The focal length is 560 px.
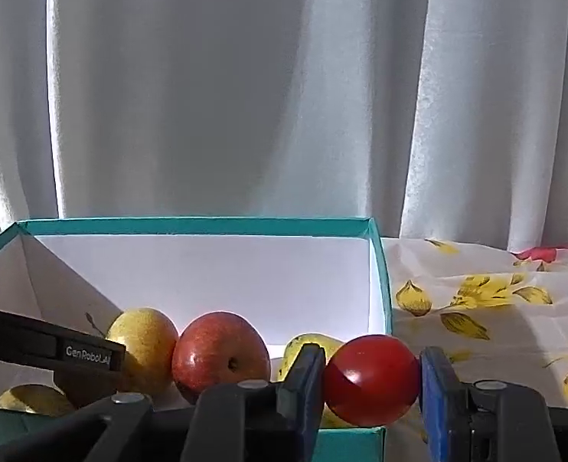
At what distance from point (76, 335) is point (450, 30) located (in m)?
0.405

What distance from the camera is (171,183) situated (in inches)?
21.49

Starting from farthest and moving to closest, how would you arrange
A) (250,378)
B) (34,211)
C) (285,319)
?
(34,211)
(285,319)
(250,378)

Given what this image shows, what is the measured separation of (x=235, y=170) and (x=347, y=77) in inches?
5.49

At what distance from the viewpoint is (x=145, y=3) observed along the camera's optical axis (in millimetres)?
461

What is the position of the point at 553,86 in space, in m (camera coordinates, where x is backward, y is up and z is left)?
(-0.484, 0.137, -0.250)

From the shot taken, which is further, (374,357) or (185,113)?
(185,113)

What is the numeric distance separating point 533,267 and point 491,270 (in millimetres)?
46

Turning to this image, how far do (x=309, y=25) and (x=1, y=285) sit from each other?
34.1 centimetres

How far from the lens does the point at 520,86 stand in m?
0.490

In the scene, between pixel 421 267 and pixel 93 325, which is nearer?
pixel 93 325

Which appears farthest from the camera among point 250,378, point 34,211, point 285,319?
point 34,211

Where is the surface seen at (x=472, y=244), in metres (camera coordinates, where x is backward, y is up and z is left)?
(-0.547, -0.014, -0.187)

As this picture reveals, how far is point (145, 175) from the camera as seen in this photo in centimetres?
53.8

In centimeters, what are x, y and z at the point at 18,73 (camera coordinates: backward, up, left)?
(-48.6, 14.4, 25.5)

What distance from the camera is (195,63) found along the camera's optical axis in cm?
49.6

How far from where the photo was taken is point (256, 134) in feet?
1.757

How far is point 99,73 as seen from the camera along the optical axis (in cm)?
47.7

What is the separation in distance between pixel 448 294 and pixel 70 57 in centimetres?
39.2

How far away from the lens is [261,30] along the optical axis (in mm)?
490

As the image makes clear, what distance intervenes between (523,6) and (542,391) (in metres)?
0.332

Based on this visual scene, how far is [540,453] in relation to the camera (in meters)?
0.068

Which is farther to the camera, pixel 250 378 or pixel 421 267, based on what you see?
pixel 421 267
